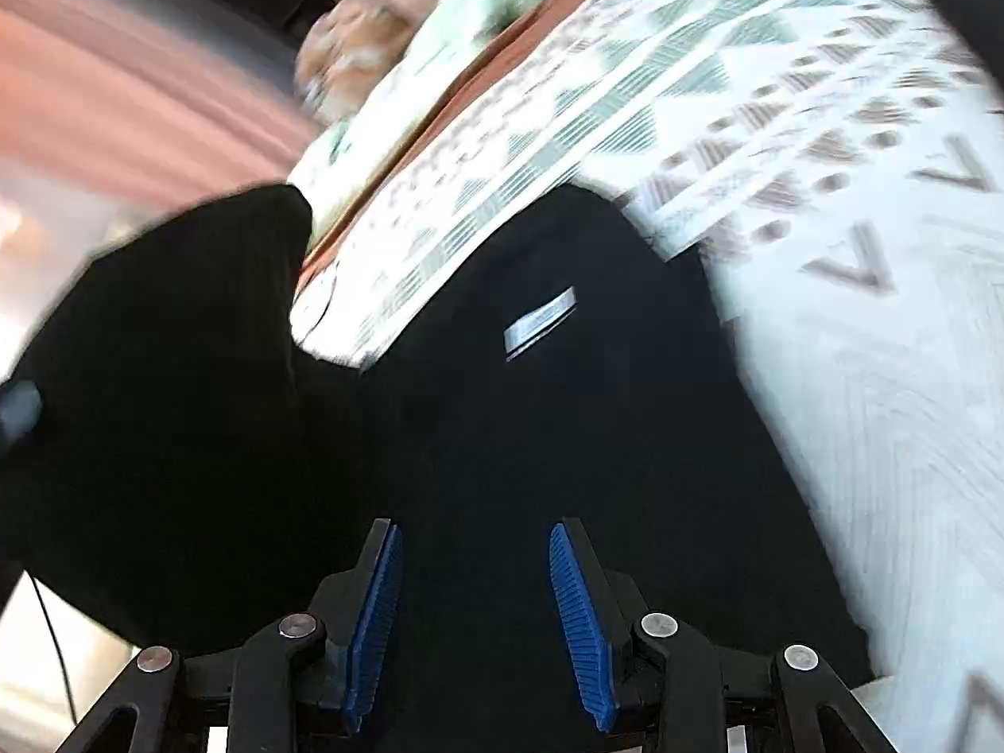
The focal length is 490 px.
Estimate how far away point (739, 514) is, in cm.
15.4
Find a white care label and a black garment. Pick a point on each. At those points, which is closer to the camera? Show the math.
White care label: pixel (524, 332), depth: about 27.1 cm
Black garment: pixel (625, 422), depth: about 20.3 cm
Comparison: 20.3 < 27.1
Closer: black garment
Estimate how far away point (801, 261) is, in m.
0.18
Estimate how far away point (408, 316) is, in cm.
48.7
